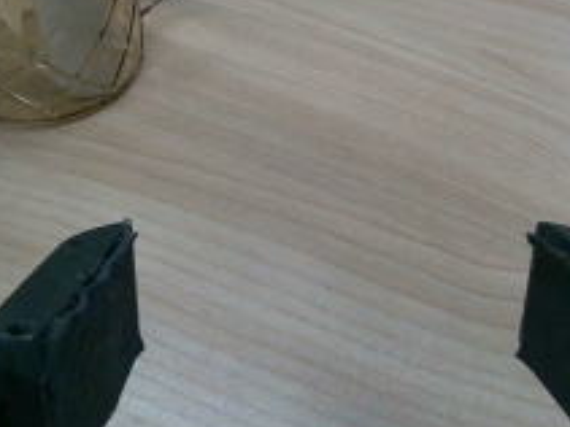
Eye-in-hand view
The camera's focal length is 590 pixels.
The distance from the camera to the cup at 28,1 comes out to 16.6cm.
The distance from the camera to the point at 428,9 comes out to 24.6cm.
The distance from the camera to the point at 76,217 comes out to 17.6cm.
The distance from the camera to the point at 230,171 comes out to 18.9cm.
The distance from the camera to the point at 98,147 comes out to 19.3cm.
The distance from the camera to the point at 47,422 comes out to 6.5cm.
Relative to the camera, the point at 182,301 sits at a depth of 16.1cm.
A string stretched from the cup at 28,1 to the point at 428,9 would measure 15.7cm.
